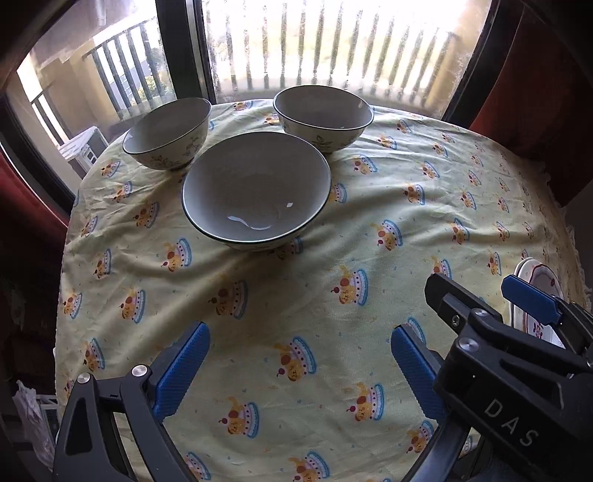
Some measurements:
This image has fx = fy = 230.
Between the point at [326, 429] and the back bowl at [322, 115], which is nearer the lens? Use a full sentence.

Comparing how far the back bowl at [322, 115] and the point at [326, 429] are from the camera, the nearer is the point at [326, 429].

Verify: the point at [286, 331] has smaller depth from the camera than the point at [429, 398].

No

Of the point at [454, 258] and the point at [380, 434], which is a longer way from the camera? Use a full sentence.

Out of the point at [454, 258] and the point at [380, 434], the one further from the camera is the point at [454, 258].

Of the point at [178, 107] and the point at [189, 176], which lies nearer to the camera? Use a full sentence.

Checking the point at [178, 107] against the point at [189, 176], the one with less depth is the point at [189, 176].

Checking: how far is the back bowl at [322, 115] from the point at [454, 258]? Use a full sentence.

distance from the back bowl at [322, 115] to the point at [454, 258] is roughly 26.4cm

